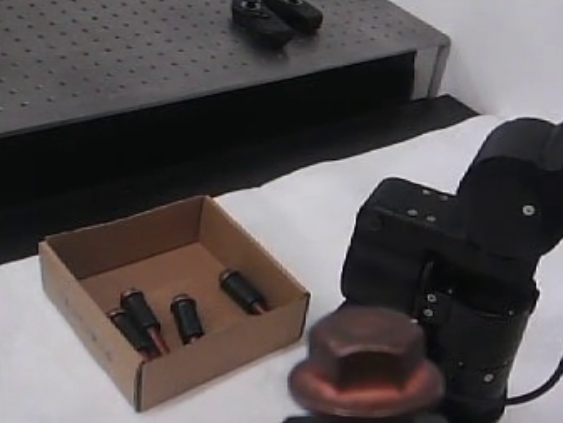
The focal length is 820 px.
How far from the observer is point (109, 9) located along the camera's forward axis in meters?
0.978

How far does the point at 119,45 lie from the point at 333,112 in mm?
251

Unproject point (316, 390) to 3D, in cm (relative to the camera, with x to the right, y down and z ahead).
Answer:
(0.4, 2.2, 10.3)

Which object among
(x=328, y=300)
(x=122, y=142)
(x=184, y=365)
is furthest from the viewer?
(x=122, y=142)

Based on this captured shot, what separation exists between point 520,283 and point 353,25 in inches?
27.16

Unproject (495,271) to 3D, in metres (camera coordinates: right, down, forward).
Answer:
(0.110, 0.031, 0.416)

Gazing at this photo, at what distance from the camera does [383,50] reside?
100.4cm

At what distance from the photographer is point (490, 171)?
0.419 m

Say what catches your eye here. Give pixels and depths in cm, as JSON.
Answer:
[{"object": "bolt", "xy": [373, 361], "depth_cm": 10.1}]

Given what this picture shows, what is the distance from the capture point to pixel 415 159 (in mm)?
926

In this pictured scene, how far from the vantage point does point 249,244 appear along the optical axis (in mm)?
690

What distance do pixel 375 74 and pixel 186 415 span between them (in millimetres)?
544

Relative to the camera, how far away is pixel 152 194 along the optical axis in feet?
2.680

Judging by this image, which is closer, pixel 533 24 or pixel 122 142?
pixel 122 142

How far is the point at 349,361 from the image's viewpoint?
3.97 inches

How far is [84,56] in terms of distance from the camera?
882mm

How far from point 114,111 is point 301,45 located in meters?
0.270

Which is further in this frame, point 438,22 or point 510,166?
point 438,22
